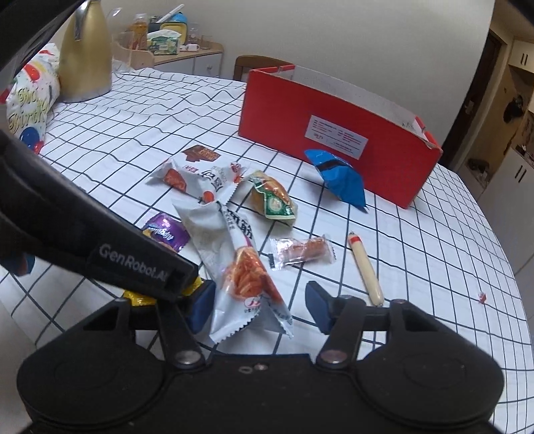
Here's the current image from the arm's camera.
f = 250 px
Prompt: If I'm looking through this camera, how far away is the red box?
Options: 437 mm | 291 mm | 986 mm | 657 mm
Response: 291 mm

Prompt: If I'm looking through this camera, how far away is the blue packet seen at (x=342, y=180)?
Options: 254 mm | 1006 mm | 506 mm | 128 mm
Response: 254 mm

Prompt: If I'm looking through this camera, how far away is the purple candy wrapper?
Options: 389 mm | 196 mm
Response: 196 mm

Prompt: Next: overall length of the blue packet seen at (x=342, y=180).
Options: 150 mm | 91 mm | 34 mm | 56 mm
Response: 91 mm

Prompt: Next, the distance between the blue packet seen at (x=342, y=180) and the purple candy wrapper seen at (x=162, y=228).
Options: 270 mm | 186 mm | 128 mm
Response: 186 mm

